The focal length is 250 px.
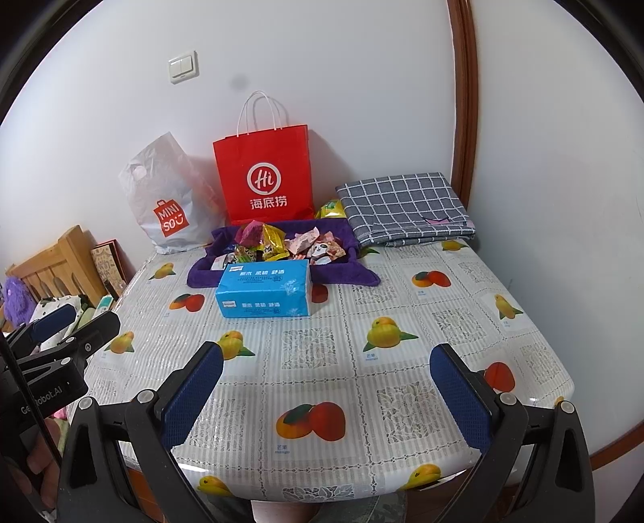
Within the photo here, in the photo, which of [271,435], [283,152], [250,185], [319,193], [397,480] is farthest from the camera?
[319,193]

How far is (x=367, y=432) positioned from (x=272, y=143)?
0.580 metres

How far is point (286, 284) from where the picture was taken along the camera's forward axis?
38.3 centimetres

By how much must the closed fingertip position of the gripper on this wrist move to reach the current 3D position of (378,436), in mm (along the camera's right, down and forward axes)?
(58, 153, 110)

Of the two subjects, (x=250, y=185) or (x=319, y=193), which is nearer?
(x=250, y=185)

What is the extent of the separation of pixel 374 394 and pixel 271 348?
166 mm

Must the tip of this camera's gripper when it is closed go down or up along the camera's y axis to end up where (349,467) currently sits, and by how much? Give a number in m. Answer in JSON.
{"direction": "down", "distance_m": 0.177}

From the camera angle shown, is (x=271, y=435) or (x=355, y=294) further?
(x=355, y=294)

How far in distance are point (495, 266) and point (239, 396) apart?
2.322ft

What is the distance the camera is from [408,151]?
64.4 cm

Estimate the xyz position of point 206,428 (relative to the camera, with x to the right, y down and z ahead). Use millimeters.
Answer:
(-155, 198, 245)

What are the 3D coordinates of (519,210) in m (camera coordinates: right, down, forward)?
(0.480, -0.160, 0.470)

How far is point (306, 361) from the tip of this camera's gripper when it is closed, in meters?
0.222

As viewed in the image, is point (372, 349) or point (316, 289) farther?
point (316, 289)

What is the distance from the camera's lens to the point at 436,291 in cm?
43.0

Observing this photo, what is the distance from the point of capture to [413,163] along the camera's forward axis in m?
0.670

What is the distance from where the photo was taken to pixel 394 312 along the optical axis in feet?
1.306

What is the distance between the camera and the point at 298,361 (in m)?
0.331

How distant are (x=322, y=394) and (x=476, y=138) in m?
0.767

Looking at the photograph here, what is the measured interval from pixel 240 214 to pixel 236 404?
0.483 meters

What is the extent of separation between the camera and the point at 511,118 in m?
0.396

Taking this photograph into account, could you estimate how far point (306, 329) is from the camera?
1.257ft

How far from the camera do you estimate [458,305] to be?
0.400 metres

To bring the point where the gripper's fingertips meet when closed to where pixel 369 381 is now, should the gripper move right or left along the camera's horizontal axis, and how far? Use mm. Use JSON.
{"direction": "right", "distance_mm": 53}

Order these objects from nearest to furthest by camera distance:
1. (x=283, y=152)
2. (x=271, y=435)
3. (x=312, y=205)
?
(x=271, y=435)
(x=283, y=152)
(x=312, y=205)

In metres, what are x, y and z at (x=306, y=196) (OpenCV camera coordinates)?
(-0.052, -0.194, 0.596)

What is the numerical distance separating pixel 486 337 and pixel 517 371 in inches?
3.14
